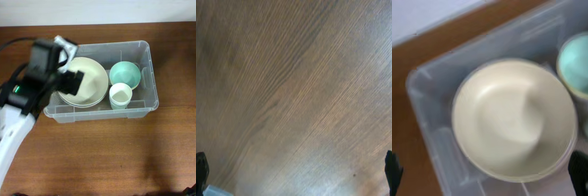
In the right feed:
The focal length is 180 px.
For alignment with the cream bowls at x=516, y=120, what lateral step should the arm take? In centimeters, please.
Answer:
Probably 5.7 centimeters to the right.
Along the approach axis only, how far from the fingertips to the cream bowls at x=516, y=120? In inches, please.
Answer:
Approx. 8.5 inches.
